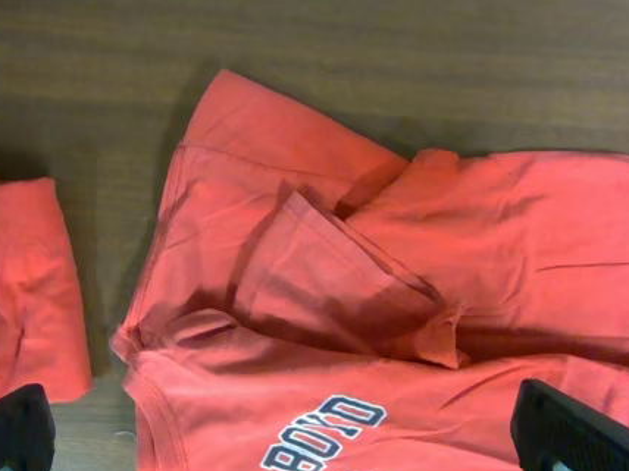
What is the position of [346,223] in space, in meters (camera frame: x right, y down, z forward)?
(0.025, -0.009, 0.385)

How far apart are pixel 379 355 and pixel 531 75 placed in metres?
0.275

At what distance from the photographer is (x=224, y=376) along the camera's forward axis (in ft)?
1.102

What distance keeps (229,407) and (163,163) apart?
0.665ft

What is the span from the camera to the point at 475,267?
40.7 centimetres

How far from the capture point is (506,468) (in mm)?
371

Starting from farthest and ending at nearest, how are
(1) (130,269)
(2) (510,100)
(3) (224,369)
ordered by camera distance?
(2) (510,100) → (1) (130,269) → (3) (224,369)

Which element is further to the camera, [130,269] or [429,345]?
[130,269]

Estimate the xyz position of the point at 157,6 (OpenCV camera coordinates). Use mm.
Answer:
(-135, -198, 404)

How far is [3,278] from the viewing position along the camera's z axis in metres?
0.338

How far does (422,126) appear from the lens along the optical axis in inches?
16.28

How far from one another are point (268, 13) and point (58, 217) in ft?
0.801

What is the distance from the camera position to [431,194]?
40.4 centimetres

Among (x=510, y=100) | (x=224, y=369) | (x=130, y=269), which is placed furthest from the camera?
(x=510, y=100)

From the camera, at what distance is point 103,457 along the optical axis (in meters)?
0.370

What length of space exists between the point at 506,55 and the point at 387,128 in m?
0.125

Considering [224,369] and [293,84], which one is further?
[293,84]

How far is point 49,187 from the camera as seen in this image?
0.351m

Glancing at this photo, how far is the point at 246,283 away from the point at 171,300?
0.195 feet

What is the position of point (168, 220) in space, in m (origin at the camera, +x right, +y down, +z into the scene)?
(-0.117, -0.012, 0.374)

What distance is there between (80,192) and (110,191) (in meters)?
0.026

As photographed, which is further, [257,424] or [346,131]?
[346,131]

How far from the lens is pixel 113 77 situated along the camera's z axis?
1.298 ft
